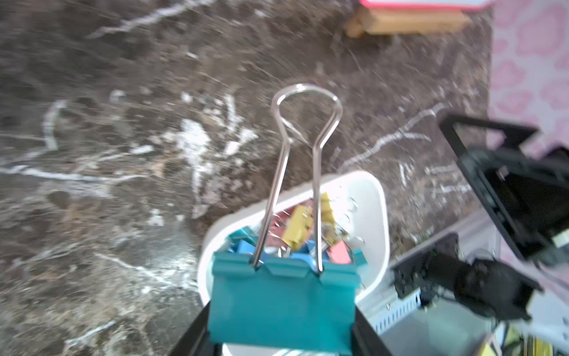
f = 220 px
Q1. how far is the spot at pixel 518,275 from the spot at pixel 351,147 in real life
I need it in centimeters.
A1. around 31.6 cm

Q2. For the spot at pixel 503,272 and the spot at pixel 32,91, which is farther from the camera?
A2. the spot at pixel 503,272

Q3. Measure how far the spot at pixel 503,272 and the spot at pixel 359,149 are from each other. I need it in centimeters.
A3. around 29.4 cm

